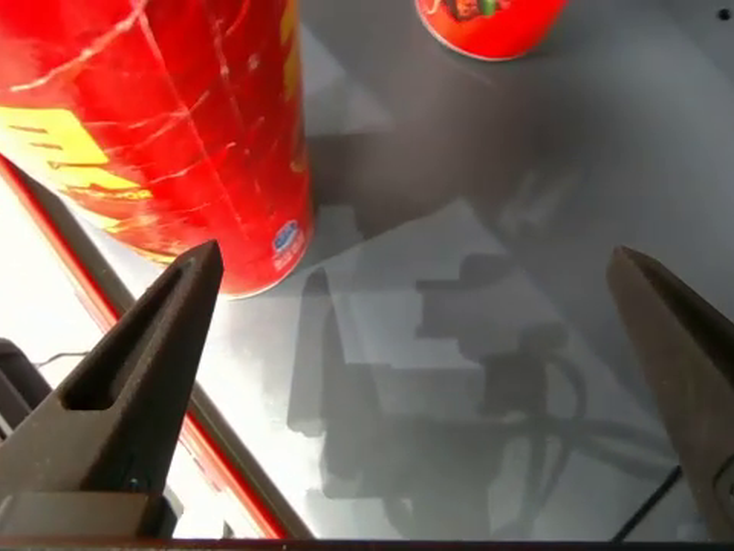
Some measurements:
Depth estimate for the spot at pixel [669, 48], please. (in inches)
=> 10.3 inches
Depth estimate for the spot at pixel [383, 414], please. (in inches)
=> 8.1 inches
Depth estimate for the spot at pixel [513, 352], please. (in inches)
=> 8.6 inches
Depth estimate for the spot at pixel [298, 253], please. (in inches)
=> 8.1 inches
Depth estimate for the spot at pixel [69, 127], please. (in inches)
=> 3.1 inches
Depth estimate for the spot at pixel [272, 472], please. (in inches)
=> 7.7 inches
